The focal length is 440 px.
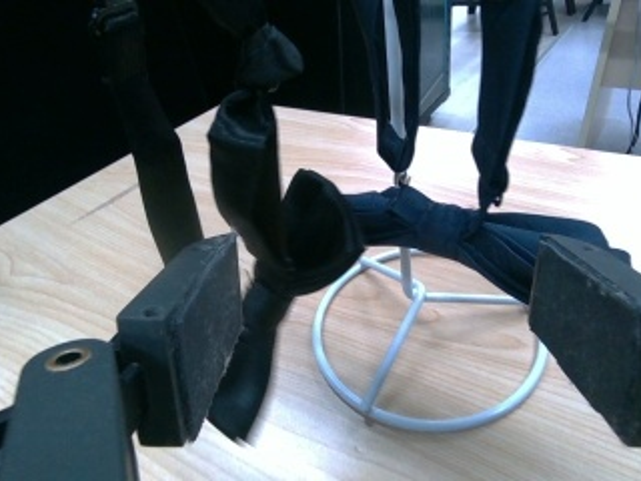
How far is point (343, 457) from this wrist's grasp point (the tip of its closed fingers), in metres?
0.137

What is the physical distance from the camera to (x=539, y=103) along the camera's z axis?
1931 millimetres

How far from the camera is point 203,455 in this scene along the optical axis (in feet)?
0.724

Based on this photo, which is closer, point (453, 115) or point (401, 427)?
point (401, 427)

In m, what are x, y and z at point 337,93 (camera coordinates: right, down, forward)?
(0.056, -0.467, 1.378)

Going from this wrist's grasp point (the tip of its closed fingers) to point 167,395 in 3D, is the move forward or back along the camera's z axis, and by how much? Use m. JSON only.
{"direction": "back", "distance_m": 0.042}

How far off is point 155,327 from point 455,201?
32.0cm

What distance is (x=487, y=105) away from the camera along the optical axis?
11.5cm

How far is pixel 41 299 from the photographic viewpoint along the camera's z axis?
340 millimetres

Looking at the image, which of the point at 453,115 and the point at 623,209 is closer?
the point at 623,209

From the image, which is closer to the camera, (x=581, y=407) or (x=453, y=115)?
(x=581, y=407)

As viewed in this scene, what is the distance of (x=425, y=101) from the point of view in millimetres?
1840

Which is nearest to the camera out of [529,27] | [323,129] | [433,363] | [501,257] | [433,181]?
[529,27]

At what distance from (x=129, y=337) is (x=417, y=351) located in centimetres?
20.3

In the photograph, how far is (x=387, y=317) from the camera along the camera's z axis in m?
0.270

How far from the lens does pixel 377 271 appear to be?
29.5cm

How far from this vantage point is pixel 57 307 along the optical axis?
1.082ft

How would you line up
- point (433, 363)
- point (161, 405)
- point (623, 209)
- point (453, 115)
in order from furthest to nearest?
point (453, 115) → point (623, 209) → point (433, 363) → point (161, 405)

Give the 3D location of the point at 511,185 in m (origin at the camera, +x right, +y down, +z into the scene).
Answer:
(0.162, -0.047, 0.357)

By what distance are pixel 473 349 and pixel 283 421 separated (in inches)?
4.37

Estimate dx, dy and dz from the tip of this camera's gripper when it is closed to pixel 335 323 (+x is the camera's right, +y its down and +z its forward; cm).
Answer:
(-0.7, 4.6, 16.2)

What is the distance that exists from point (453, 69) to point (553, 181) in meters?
2.341

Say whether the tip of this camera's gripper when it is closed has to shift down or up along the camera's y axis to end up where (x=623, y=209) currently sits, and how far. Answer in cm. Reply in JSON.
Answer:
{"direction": "up", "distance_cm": 3.0}

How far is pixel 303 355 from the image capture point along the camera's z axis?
0.258 meters

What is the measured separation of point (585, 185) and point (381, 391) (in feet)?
0.825

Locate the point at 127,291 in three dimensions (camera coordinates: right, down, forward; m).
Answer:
(-0.142, 0.038, 0.331)

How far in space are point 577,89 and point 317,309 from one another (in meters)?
2.235
